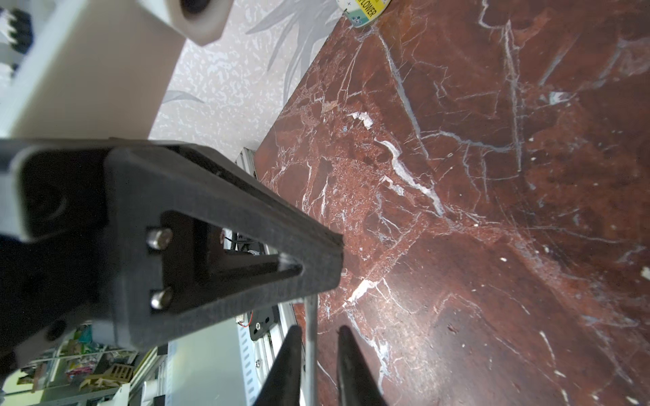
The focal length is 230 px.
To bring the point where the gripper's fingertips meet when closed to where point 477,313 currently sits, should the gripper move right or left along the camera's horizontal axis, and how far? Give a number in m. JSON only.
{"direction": "right", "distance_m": 0.126}

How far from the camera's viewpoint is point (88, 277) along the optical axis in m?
0.072

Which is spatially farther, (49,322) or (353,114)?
(353,114)

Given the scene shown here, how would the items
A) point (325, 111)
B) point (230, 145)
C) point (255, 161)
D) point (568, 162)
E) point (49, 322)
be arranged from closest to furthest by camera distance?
1. point (49, 322)
2. point (568, 162)
3. point (325, 111)
4. point (255, 161)
5. point (230, 145)

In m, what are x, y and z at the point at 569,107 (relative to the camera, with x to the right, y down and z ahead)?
(0.189, -0.068, 0.171)

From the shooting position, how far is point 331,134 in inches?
14.17

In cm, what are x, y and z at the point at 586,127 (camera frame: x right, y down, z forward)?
(19.1, -5.1, 16.2)

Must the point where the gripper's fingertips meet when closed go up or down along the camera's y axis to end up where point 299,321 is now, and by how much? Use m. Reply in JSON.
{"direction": "down", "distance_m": 0.099}

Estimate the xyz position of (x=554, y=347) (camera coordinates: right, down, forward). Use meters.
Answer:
(0.155, 0.087, 0.149)

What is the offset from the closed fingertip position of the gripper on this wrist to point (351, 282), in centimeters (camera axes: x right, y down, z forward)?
(4.0, 3.5, 17.5)

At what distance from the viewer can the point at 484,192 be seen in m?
0.196

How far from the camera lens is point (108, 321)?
7.5cm

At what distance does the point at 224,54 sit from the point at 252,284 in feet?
1.647

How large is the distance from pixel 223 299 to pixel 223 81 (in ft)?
1.680

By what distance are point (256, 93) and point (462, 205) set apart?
1.565 feet

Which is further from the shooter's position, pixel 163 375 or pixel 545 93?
pixel 163 375

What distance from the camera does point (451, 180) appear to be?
0.714 ft

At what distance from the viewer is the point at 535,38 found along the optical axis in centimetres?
19.6

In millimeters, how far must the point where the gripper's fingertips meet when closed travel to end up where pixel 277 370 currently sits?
28

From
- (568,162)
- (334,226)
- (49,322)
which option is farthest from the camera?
(334,226)

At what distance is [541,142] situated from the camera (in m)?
0.177

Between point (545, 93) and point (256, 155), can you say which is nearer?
point (545, 93)

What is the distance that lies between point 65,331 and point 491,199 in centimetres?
25.9

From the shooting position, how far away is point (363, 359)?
75 mm

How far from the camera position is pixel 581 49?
6.83 inches

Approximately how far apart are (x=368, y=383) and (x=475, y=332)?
0.165 meters

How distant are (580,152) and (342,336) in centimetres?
20.8
